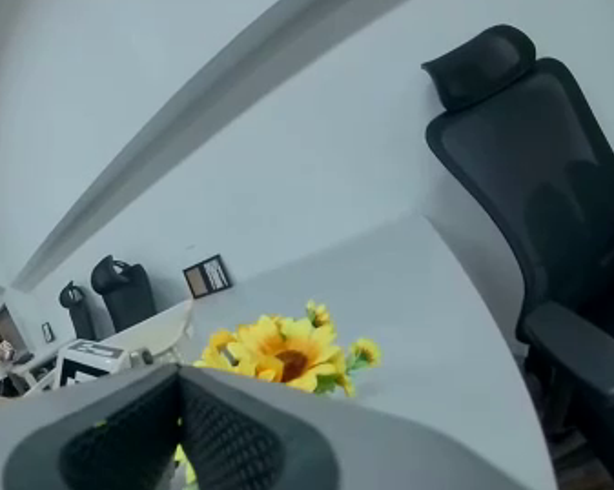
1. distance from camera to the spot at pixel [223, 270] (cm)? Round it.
From the lens, the spot at pixel [223, 270] is about 110 centimetres away.
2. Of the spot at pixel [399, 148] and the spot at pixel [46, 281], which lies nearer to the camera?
In the comparison between the spot at pixel [399, 148] and the spot at pixel [46, 281], the closer to the camera is the spot at pixel [399, 148].
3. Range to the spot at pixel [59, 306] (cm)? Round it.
The depth at the spot at pixel [59, 306] is 158 centimetres.
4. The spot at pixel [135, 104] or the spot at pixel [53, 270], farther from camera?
Comparing the spot at pixel [53, 270] and the spot at pixel [135, 104], the more distant object is the spot at pixel [53, 270].
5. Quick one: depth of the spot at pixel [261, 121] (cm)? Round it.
The spot at pixel [261, 121] is at a depth of 90 centimetres.
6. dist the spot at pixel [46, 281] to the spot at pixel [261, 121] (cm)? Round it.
The vector from the spot at pixel [46, 281] to the spot at pixel [261, 121] has a length of 213 centimetres.
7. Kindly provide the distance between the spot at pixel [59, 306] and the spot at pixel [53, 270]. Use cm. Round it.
Straight-line distance, the spot at pixel [59, 306] to the spot at pixel [53, 270]: 37 centimetres.
